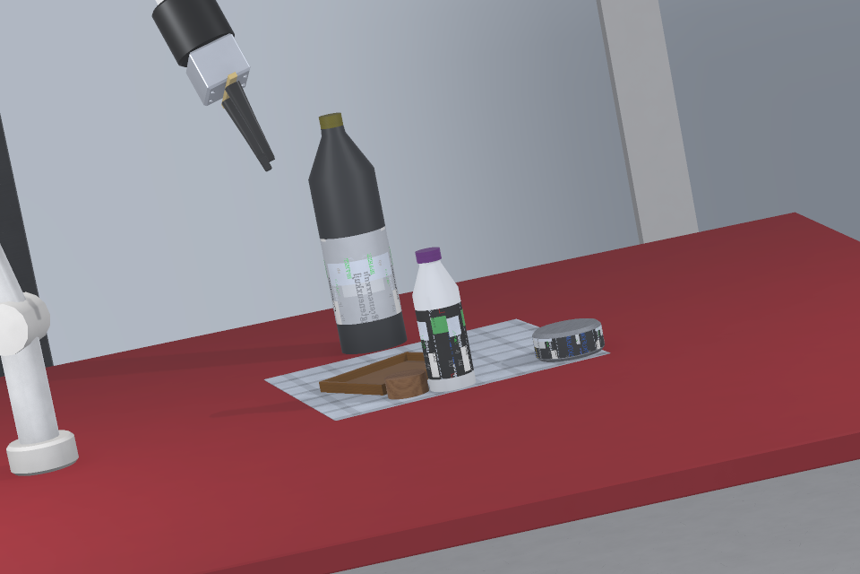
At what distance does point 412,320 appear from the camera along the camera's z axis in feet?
13.411

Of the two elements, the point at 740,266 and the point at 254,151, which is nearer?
the point at 254,151

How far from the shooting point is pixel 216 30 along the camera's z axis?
340.2 centimetres

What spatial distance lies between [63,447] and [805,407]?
92.5cm

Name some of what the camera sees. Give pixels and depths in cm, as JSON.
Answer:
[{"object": "can", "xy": [568, 340], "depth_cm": 359.2}]

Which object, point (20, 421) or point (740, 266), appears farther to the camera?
point (740, 266)

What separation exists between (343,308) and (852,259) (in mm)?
669

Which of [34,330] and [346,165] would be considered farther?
[346,165]

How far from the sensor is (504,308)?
4.041 metres

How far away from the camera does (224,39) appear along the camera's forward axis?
3.400m

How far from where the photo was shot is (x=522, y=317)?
3.955 m

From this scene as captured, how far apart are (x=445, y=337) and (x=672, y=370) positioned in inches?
11.23

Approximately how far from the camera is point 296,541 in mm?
2959

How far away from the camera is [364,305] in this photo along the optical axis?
3.898 m

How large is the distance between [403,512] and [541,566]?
315.4 centimetres

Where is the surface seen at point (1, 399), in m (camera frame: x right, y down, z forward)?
(-0.585, 0.153, 4.084)

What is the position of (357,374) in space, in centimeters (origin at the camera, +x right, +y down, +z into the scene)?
(-9.0, 10.9, 373.1)

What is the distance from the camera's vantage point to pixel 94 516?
3247mm
